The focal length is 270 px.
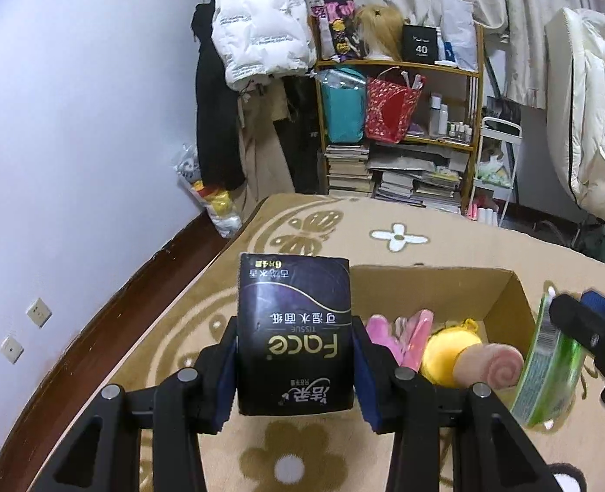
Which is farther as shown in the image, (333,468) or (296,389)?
(333,468)

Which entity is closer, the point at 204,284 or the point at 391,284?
the point at 391,284

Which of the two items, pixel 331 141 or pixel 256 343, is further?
pixel 331 141

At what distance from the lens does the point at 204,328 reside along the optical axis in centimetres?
39.1

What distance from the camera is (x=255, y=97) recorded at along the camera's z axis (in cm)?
96.1

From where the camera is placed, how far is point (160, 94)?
91.7 cm

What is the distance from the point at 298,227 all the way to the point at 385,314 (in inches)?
11.76

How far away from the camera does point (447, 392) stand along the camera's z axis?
70 millimetres

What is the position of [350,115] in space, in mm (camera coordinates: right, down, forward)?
(197, -531, 987)

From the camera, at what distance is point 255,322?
0.315 ft

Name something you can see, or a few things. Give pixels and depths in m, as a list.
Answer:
- pink swirl roll (495, 366): 0.197 m
- open cardboard box (512, 301): 0.254 m
- black tissue pack (295, 332): 0.097 m
- yellow plush (447, 353): 0.261 m
- pink plush (403, 336): 0.308 m
- wooden shelf (439, 143): 0.971 m

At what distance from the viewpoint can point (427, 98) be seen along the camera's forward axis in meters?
0.992

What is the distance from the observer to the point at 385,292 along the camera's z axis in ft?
1.021

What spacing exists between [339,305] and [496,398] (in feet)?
0.232

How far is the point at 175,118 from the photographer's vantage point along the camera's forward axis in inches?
40.54

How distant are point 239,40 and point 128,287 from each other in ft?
3.512

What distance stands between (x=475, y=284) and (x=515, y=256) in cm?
27.2

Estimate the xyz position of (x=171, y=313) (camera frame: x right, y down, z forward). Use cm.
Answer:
(-23.0, 11.7, 42.1)
